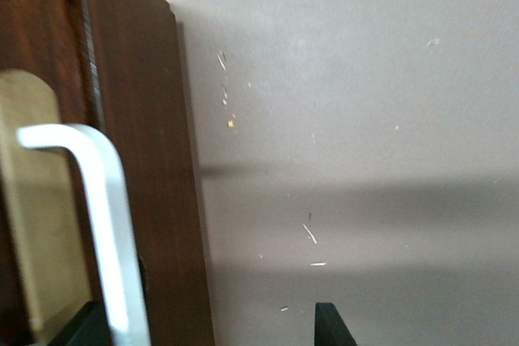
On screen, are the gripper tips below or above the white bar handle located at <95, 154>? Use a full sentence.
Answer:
In the picture, the gripper tips are below the white bar handle located at <95, 154>.
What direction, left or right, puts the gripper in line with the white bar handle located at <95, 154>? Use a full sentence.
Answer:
In the photo, the white bar handle located at <95, 154> is found to the left of the gripper.
